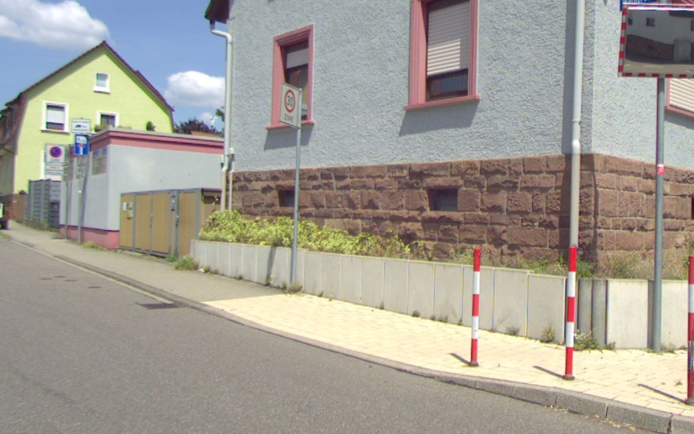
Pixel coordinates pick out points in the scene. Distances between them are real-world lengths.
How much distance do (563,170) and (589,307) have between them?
1935 millimetres

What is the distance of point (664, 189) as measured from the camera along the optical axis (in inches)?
348

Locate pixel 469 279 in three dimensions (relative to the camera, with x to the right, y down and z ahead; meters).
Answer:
(1.48, 0.72, 8.11)

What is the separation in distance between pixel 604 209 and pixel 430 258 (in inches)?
108

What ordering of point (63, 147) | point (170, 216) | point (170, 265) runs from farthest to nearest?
point (63, 147), point (170, 216), point (170, 265)

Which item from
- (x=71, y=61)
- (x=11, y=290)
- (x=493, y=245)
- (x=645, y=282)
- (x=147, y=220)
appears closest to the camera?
(x=645, y=282)

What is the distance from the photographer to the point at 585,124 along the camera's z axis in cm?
787

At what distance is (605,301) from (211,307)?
5.27 metres

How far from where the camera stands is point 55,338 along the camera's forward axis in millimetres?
7394

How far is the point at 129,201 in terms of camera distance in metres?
19.1

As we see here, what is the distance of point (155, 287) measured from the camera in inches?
457

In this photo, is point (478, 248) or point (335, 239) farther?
point (335, 239)

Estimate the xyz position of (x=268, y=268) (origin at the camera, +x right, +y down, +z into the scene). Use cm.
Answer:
(-133, 86, 1187)

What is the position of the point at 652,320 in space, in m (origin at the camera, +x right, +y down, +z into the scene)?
(3.16, 1.03, 6.77)

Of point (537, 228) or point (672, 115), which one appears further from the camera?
point (672, 115)

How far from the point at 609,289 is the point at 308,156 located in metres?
6.85

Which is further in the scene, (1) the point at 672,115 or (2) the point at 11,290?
(2) the point at 11,290

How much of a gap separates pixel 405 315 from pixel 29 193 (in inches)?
1266

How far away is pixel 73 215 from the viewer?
24.6 metres

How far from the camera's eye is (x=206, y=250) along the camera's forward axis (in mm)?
13750

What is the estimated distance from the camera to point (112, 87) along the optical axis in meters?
44.3

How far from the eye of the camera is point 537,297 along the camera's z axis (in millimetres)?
7319

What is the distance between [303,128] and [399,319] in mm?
5247
